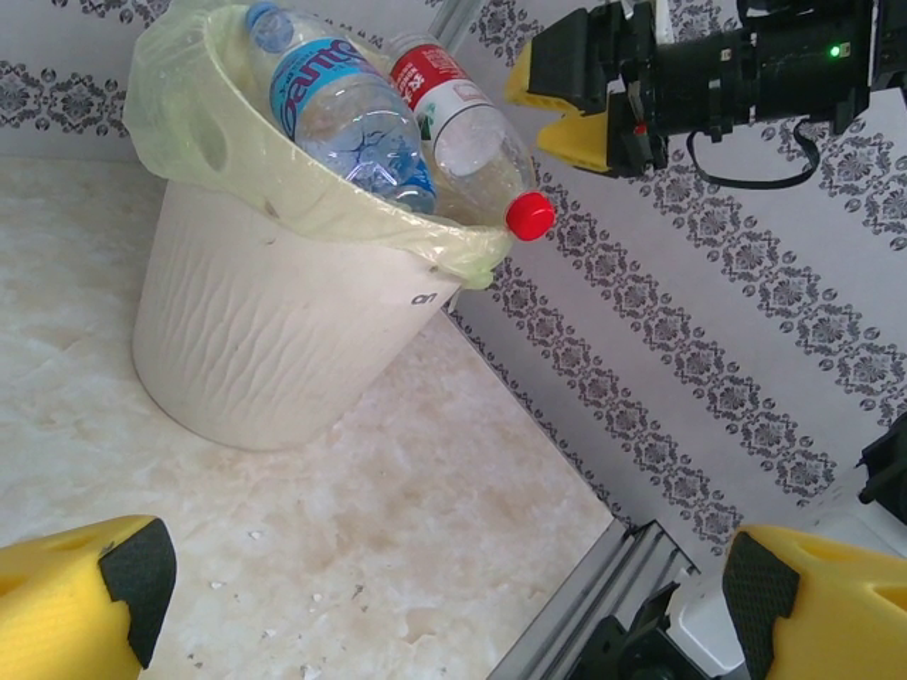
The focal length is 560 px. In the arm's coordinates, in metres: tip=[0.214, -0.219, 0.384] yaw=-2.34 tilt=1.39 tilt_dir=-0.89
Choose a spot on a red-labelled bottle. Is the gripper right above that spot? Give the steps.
Red-labelled bottle: at (461, 128)
Going straight down, the gripper lands: below the image
Offset right in the image ≈ 0.039 m
Offset up in the image ≈ 0.404 m
Image right, in the arm's axes = (cos(yaw), sin(yaw)) = (cos(-2.34), sin(-2.34)) = (-0.696, -0.718)
Image up, in the arm's axes = (-sin(yaw), cos(yaw)) = (0.718, -0.696)
Move = offset right · image right + offset up · image up = 0.039 · (-0.696, -0.718) + 0.404 · (0.718, -0.696) = (0.263, -0.309) m
New position = tip + move = (0.214, -0.219) + (0.263, -0.309) = (0.477, -0.528) m
Distance to move = √(0.263² + (-0.309)²) = 0.406 m
Lined up (within 0.02 m)? 0.406 ≥ 0.02, so no
